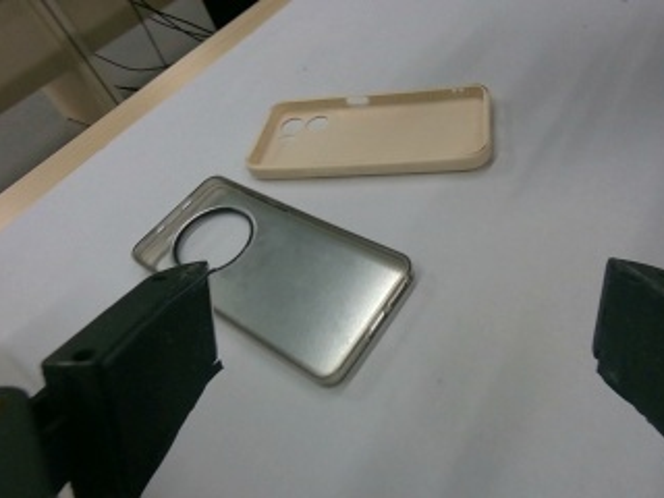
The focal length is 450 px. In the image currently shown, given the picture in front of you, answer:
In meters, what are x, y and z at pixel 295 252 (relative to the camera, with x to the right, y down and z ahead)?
(-0.021, 0.002, 0.274)

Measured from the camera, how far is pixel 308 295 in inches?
9.86

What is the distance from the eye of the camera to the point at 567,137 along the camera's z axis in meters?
0.276

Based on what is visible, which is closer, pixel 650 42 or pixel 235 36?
pixel 650 42

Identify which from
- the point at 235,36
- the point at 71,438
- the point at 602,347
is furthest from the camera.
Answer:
the point at 235,36

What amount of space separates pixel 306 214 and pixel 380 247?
0.057 m

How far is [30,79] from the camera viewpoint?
144.6cm

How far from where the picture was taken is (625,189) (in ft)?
0.787

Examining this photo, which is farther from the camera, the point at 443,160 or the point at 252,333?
the point at 443,160

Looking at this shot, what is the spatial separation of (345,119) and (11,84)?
1.489m

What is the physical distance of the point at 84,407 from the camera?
0.210 feet

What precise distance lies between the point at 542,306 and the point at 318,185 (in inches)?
6.47

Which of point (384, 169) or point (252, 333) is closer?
point (252, 333)

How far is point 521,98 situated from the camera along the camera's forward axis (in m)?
0.312

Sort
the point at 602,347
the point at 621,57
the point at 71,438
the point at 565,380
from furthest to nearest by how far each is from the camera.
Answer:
1. the point at 621,57
2. the point at 565,380
3. the point at 602,347
4. the point at 71,438

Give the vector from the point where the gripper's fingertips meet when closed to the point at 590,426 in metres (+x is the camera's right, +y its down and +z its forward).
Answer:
(0.085, 0.064, 0.059)

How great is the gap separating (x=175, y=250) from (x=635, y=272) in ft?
0.895

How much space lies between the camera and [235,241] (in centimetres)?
29.3

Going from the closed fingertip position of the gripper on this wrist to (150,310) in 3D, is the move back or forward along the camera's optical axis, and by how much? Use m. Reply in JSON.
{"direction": "back", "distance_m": 0.035}

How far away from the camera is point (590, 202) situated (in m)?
0.241

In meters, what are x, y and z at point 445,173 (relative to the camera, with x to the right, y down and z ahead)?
(0.073, -0.049, 0.285)

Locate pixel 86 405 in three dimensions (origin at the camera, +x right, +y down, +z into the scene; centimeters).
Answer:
(-3.3, 2.1, 6.4)

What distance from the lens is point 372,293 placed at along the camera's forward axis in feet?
0.789

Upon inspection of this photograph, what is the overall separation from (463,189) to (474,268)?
0.198ft

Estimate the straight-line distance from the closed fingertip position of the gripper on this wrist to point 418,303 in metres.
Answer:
0.121

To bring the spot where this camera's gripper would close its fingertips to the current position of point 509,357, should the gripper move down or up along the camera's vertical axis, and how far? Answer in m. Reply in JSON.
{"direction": "down", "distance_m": 0.042}

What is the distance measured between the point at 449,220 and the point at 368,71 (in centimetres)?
18.8
